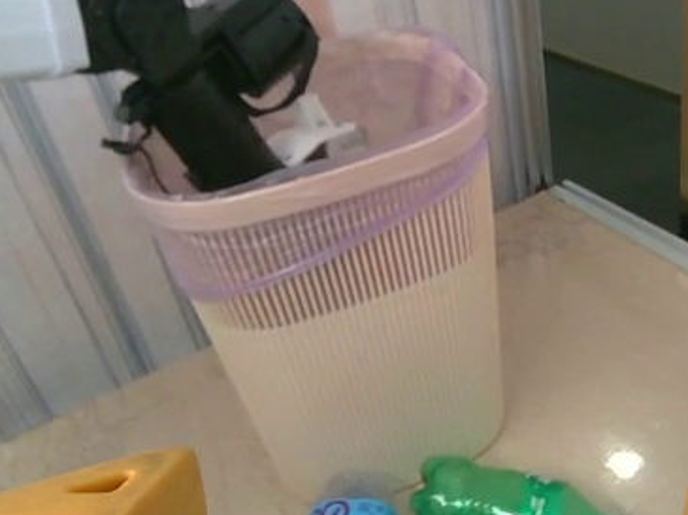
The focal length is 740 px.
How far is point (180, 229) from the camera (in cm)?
43.3
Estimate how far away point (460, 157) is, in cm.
47.3
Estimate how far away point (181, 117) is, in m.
0.46
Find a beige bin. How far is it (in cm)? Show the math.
Position in the image: (338, 276)
Opposite edges: (215, 346), (490, 201)
Span in pixels = √((490 - 215)² + (346 - 201)²) = 311 px
True span ≈ 21.3 cm
Distance = focal length · true span / span in pixels = 740 · 21.3 / 311 = 50.7 cm
